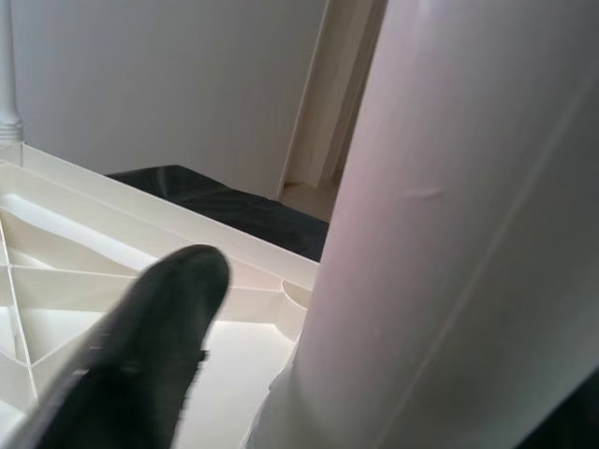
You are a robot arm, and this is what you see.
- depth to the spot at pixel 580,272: 0.049 m
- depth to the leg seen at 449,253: 0.053 m
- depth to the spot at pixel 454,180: 0.049 m
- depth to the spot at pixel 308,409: 0.067 m
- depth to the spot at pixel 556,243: 0.048 m
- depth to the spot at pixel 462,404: 0.062 m
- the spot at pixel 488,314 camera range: 0.054 m
